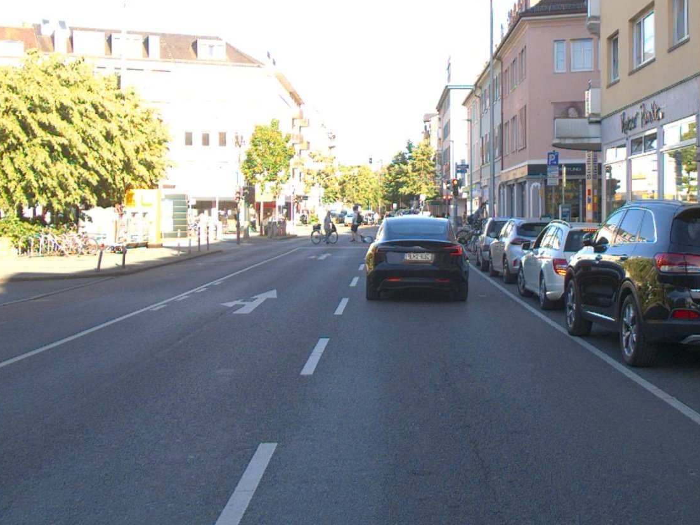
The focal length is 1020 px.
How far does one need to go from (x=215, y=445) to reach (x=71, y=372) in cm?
383

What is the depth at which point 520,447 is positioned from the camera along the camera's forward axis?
679 cm

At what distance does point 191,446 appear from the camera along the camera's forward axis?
697 cm

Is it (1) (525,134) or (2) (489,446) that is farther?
(1) (525,134)

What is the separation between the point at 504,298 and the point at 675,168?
30.6ft

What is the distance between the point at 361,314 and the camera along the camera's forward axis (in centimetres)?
1594

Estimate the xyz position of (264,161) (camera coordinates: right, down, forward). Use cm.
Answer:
(-587, -662, 7060)

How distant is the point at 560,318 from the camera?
50.9 ft

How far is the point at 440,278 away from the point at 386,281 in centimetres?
93

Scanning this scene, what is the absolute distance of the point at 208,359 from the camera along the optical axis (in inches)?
436

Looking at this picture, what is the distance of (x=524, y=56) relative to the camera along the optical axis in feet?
176

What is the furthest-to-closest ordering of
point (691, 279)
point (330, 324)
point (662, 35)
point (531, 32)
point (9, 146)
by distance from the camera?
point (531, 32) > point (9, 146) > point (662, 35) > point (330, 324) > point (691, 279)

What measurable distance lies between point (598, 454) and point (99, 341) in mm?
7875

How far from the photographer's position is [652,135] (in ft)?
94.1

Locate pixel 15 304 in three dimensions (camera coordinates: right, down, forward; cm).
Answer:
(-654, 77, 2062)

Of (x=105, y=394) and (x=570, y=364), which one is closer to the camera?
(x=105, y=394)

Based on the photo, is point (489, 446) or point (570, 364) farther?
point (570, 364)

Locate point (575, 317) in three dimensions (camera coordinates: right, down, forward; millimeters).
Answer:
(2976, 698, 13400)

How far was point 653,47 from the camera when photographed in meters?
27.1

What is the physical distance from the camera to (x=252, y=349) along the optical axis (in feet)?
38.9

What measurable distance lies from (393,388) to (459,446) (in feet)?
7.43

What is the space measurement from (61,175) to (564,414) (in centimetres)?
3115

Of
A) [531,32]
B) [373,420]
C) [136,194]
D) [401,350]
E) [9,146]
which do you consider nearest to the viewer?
[373,420]
